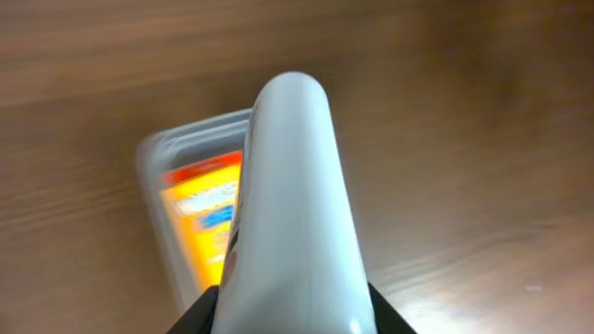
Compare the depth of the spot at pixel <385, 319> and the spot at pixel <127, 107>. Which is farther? The spot at pixel <127, 107>.
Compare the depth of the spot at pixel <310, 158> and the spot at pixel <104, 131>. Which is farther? The spot at pixel <104, 131>.
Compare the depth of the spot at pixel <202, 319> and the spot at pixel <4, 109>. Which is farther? The spot at pixel <4, 109>.
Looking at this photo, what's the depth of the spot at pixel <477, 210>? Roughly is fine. Roughly 44 cm.
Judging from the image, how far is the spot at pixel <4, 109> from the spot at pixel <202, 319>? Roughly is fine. Roughly 33 cm.
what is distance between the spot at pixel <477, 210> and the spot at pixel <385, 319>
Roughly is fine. Roughly 42 cm.
